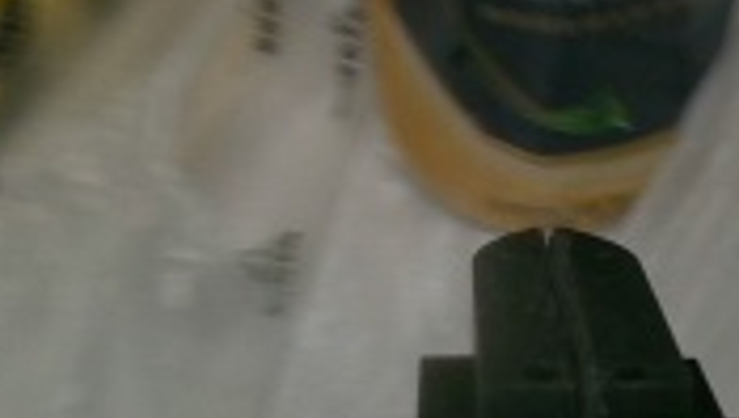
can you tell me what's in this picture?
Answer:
it's a blurry close-up of a black gripper near a rounded orange-yellow item with a dark label or panel, over a whitish, plastic-looking surface with some faint dark print.
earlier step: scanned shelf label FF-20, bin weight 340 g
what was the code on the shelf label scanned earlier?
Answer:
the shelf label code was FF-20.
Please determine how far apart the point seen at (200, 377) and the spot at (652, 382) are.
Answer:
My estimate is 9.3cm.
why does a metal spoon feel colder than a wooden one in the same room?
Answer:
metal conducts heat away from your hand faster than wood does, so it feels colder even at the same temperature.
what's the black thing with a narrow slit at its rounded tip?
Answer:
it looks like the robot's gripper, with its fingers closed together.
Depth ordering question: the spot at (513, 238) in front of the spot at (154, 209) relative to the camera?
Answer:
yes
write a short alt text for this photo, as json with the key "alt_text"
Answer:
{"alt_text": "blurry view of a black gripper tip near a rounded orange-yellow item on a whitish surface"}
